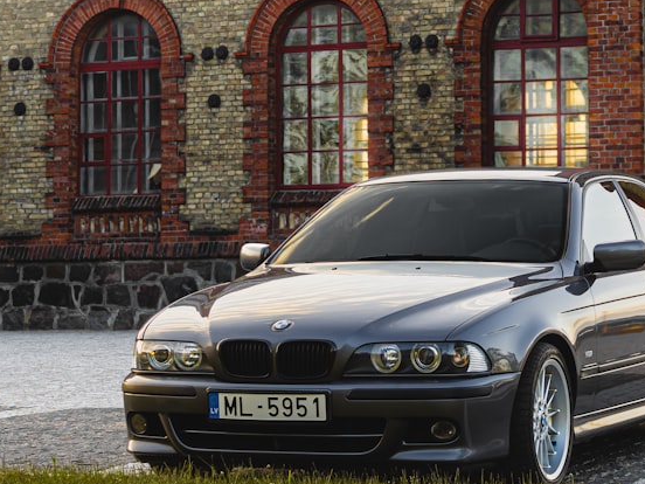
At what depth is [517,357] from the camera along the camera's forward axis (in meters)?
6.55

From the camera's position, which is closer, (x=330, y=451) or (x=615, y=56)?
(x=330, y=451)

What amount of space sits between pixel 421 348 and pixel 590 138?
45.8 ft

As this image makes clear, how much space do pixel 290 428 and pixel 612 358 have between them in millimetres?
1814

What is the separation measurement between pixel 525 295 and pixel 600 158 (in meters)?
13.5

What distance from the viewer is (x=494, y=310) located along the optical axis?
262 inches

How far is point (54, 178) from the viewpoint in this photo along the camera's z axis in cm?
2417

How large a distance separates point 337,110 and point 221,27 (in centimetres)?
216

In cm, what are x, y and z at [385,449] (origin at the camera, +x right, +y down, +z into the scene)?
(26, 86, 649)

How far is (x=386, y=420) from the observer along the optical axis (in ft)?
21.2

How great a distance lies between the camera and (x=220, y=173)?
23.1 meters

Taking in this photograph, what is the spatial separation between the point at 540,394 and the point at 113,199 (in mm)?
17551

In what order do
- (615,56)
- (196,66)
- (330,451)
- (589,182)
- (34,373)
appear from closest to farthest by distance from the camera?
1. (330,451)
2. (589,182)
3. (34,373)
4. (615,56)
5. (196,66)

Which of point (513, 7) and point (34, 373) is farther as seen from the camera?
point (513, 7)

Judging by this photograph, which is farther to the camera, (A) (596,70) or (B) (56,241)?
(B) (56,241)

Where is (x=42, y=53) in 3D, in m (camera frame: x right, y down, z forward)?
(-4.33, -2.92, 24.32)

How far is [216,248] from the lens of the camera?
75.1ft

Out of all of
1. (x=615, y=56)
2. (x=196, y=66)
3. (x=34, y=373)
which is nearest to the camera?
(x=34, y=373)

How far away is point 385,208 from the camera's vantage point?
814cm

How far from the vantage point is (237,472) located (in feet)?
23.0

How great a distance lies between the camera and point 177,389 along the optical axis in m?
6.81

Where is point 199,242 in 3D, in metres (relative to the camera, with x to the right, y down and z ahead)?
(-1.81, 0.01, 23.02)

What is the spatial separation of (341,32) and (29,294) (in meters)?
6.22
